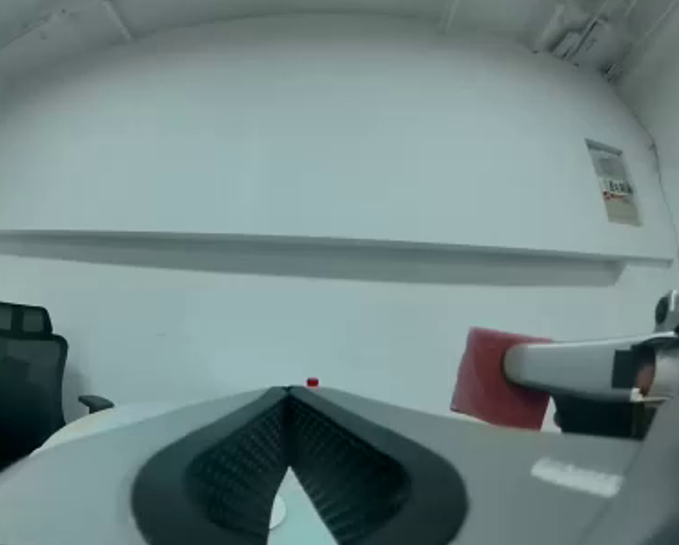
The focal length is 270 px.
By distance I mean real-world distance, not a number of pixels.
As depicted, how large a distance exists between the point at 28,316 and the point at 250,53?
6.313 feet

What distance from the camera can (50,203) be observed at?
3.425 ft

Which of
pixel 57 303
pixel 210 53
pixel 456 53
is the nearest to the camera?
pixel 57 303

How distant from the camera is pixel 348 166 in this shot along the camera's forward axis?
4.008 feet

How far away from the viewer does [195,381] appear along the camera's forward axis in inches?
45.42

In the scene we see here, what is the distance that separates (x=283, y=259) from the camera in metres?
1.29

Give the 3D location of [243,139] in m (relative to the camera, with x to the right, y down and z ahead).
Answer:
(-0.454, -0.659, 1.201)

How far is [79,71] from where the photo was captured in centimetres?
120.1

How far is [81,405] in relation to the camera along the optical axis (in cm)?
104.5

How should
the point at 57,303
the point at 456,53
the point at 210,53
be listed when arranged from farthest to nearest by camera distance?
the point at 456,53, the point at 210,53, the point at 57,303

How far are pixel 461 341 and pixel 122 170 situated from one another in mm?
1956

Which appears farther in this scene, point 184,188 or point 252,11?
point 252,11

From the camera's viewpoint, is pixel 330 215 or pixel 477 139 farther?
pixel 477 139

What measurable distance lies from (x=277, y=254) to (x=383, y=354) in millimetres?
684

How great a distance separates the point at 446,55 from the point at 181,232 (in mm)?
1840

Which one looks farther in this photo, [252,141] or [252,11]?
[252,11]

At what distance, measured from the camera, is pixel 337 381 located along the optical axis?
4.030 ft

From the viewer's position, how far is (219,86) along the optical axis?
4.089 feet

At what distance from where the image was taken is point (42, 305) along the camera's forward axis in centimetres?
109.2

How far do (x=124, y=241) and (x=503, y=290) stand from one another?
6.717ft

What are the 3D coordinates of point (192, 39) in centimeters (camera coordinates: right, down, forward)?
(-90.5, -157.7, 130.0)

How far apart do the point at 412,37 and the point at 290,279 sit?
1671 mm

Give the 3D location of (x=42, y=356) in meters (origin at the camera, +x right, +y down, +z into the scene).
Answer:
(-1.367, 0.434, 0.808)
